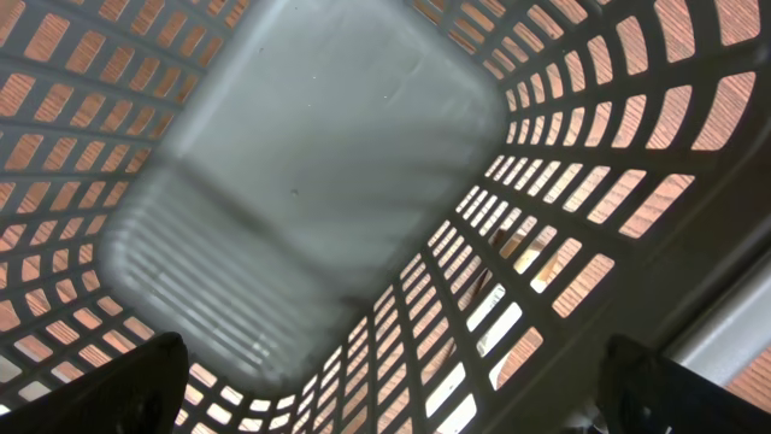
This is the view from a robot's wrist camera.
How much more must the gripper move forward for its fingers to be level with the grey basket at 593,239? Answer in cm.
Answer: 6.3 cm.
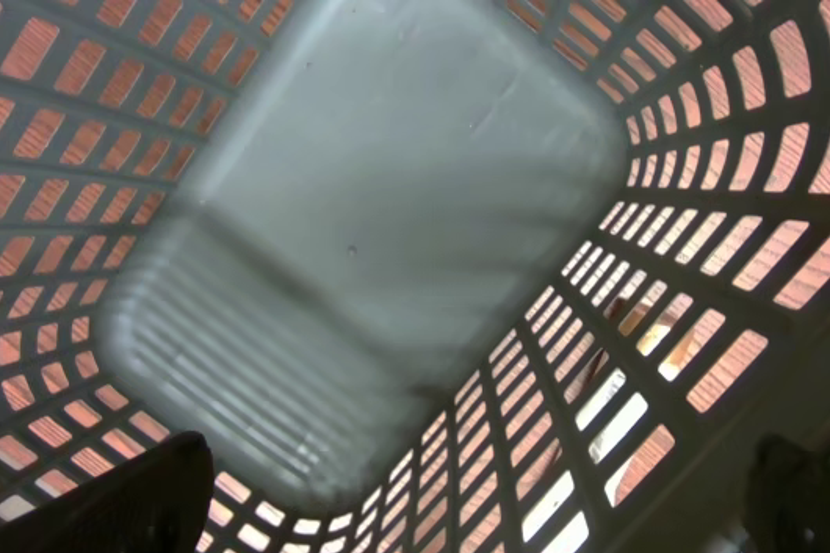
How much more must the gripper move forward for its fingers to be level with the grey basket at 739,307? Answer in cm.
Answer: 6.5 cm.
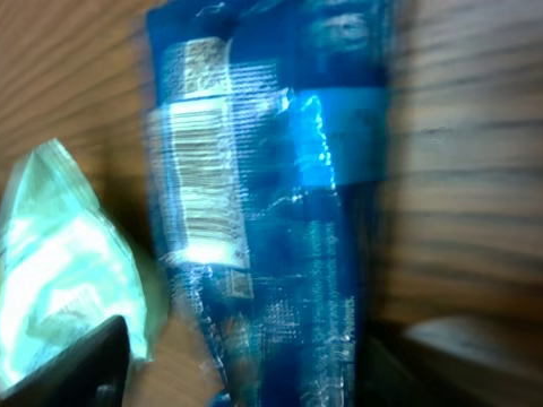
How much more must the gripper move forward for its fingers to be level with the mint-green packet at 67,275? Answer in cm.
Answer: 2.8 cm.
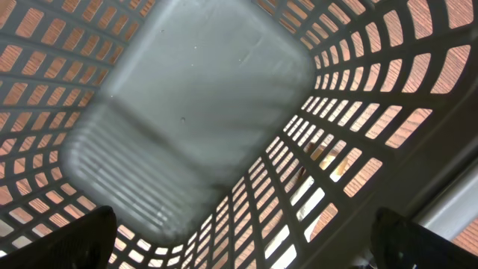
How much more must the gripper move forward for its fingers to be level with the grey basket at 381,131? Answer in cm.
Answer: 6.9 cm.
